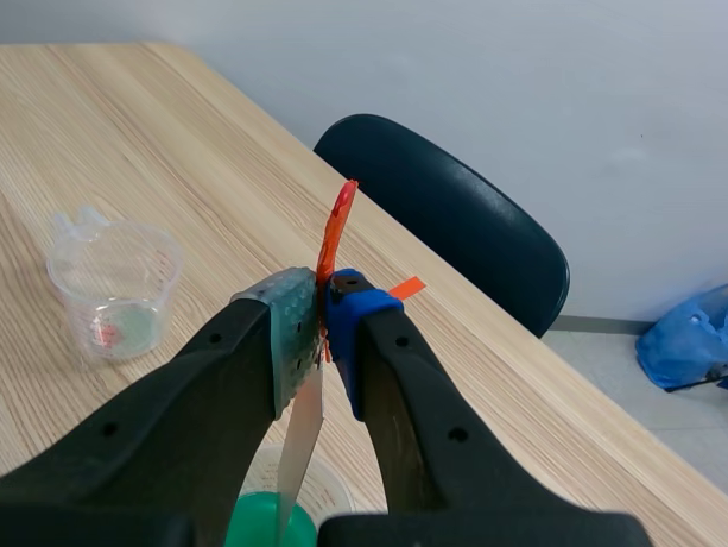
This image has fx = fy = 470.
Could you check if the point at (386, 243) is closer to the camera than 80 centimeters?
Yes
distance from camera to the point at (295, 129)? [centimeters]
99.6 centimeters
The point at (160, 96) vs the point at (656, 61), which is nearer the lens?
The point at (160, 96)
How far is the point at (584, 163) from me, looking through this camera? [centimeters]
119.7 centimeters
